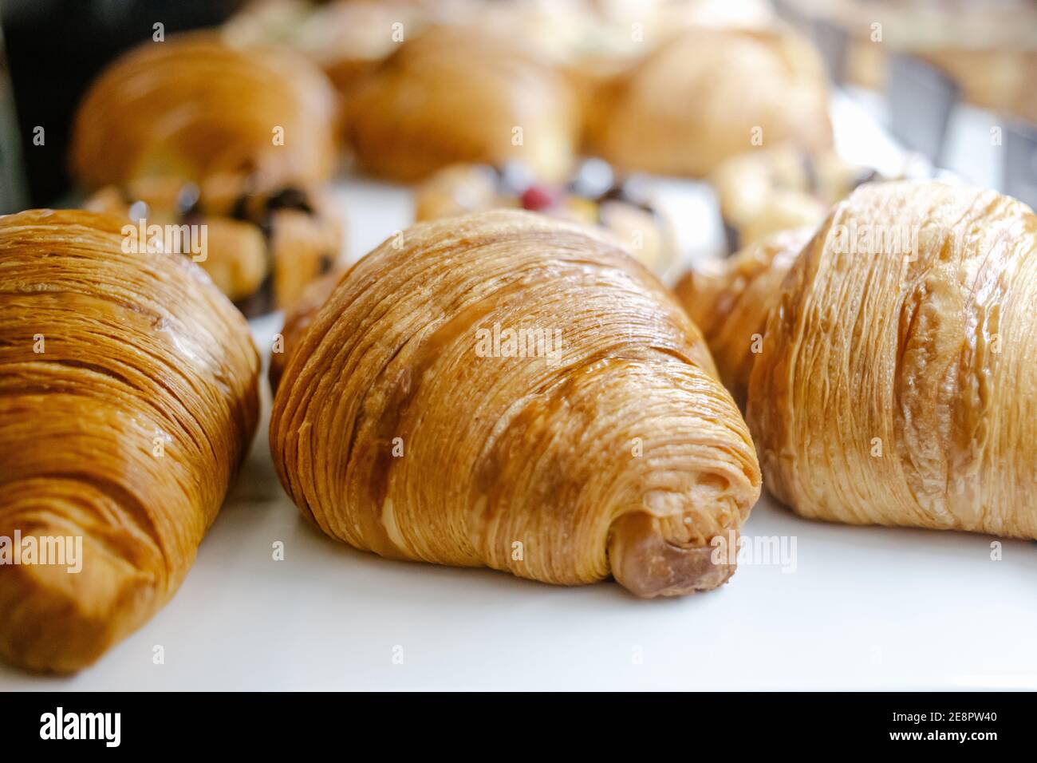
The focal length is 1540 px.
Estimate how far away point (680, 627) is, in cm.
32.6
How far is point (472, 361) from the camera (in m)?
0.328
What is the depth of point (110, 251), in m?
0.352
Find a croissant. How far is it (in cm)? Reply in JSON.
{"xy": [514, 410], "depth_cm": 32.4}
